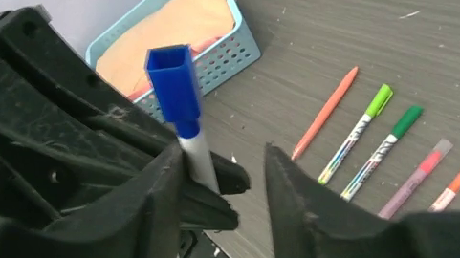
From where this photo was taken, how far away is the blue basket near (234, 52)? Round it. Write numbers in words.

Fifty-four centimetres

How far away is the blue cap from the hand's fingertips? Round it. Write numbers in words.

Five centimetres

How much left-right adjustment before the fingers are lined up with the blue basket? Round it. Write numbers in words.

One centimetre to the right

